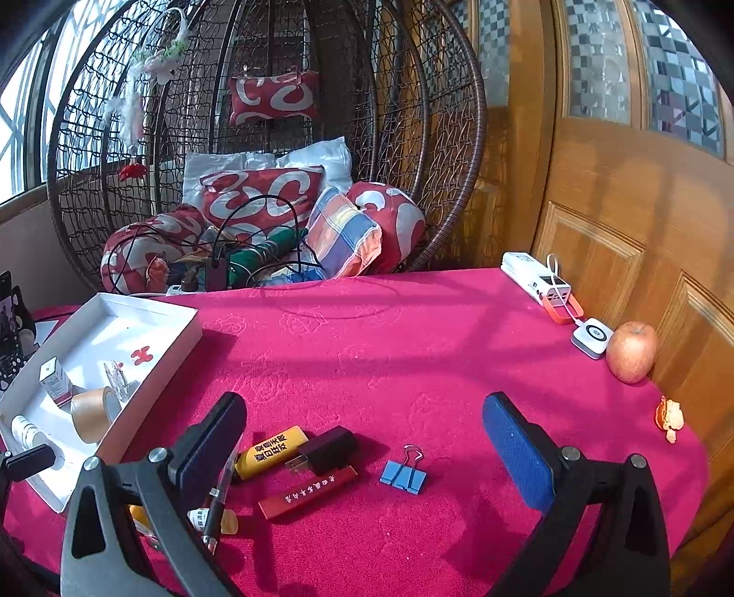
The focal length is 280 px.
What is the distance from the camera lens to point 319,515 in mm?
169

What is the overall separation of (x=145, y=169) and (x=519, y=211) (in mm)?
892

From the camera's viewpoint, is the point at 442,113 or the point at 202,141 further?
the point at 202,141

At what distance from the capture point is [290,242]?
0.67 metres

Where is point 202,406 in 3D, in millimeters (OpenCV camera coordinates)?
(-164, 97, 242)

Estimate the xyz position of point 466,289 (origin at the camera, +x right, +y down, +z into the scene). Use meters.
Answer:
(0.174, -0.036, 0.458)

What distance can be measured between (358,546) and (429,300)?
0.35 metres

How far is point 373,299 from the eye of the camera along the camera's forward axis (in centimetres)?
42.2

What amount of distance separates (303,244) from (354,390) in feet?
1.57

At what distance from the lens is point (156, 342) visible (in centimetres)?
30.7

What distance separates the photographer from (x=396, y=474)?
7.53 inches

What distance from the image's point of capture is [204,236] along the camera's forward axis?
0.64m

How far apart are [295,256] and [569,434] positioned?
617mm

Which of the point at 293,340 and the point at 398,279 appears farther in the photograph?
the point at 398,279

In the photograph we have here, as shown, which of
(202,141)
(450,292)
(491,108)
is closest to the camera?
(450,292)

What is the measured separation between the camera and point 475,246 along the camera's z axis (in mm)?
683

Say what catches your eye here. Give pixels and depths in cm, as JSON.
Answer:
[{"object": "bench", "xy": [412, 340], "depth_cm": 34.7}]

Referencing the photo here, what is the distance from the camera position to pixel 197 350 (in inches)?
12.10
